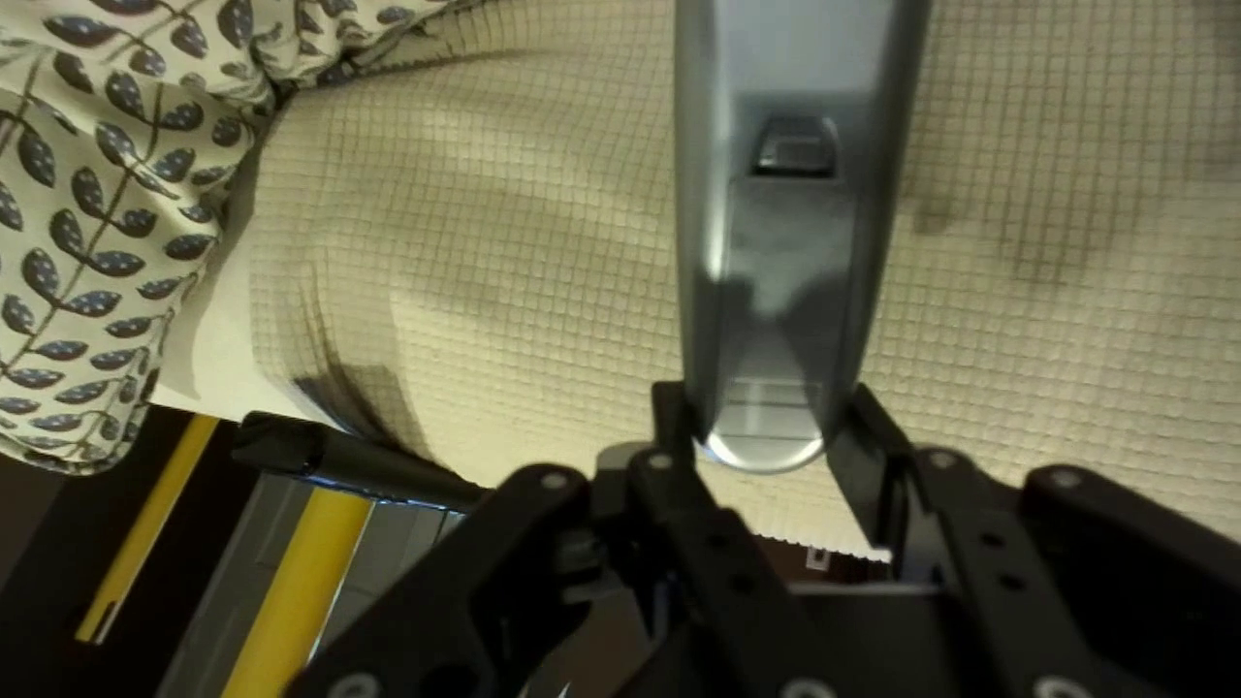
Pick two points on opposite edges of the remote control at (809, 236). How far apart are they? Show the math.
True span: about 3.7 cm
Endpoints: (678, 236), (889, 236)
Span in the image = 889 - 678 = 211 px
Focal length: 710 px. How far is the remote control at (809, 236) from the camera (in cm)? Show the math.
Depth = focal length * true span / span in the image = 710 * 3.7 / 211 = 12.5 cm
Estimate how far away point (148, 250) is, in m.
0.309
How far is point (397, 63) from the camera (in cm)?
33.9
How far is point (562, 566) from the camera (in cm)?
11.7
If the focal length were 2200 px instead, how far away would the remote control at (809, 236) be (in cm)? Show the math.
Depth = focal length * true span / span in the image = 2200 * 3.7 / 211 = 38.6 cm
